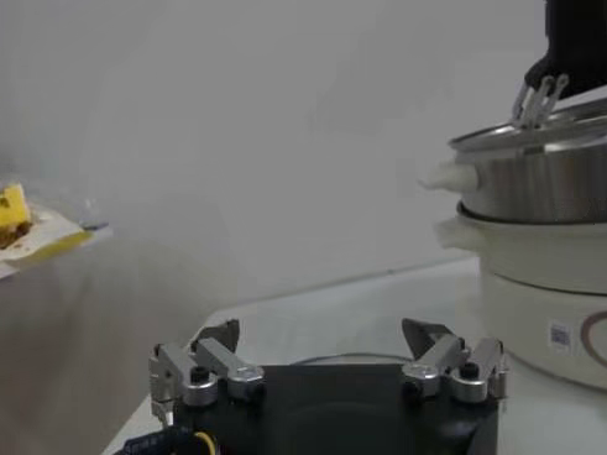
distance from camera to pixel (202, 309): 79.6 centimetres
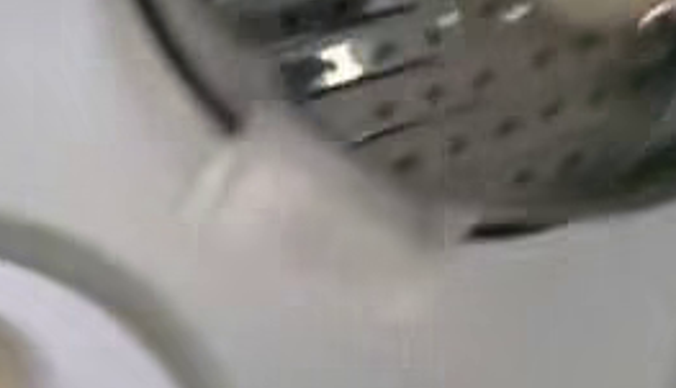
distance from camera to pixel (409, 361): 47.5 centimetres
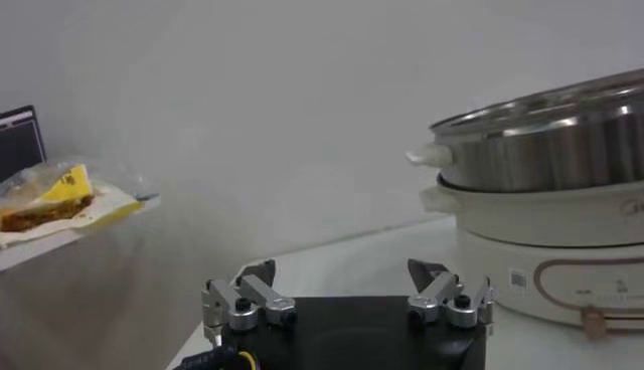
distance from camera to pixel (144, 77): 72.6 centimetres
